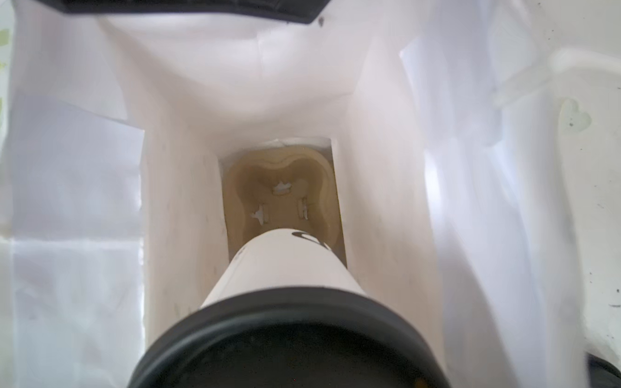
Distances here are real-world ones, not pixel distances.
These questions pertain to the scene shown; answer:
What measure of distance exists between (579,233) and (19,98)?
44.2cm

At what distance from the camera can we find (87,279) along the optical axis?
0.10 meters

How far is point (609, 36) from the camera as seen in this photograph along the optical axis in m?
0.37

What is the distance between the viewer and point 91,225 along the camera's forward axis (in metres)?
0.10

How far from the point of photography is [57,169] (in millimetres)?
97

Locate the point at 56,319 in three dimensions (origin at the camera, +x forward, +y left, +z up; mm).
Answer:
(90, 83, -38)

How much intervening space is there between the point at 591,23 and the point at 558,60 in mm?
47

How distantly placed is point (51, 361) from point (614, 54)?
51.0cm

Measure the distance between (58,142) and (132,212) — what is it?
1.35 inches

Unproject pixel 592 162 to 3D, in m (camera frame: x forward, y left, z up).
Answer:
(0.351, -0.285, 0.026)

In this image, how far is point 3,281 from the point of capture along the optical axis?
80mm

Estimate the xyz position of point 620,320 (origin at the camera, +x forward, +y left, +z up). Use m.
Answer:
(0.329, -0.313, -0.122)

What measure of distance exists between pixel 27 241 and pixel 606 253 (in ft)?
1.52

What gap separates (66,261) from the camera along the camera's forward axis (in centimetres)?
9.6

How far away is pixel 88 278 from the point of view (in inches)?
4.01

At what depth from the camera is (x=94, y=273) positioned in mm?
104

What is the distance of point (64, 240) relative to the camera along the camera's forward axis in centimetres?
9.7

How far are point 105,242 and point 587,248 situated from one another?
42.7 cm
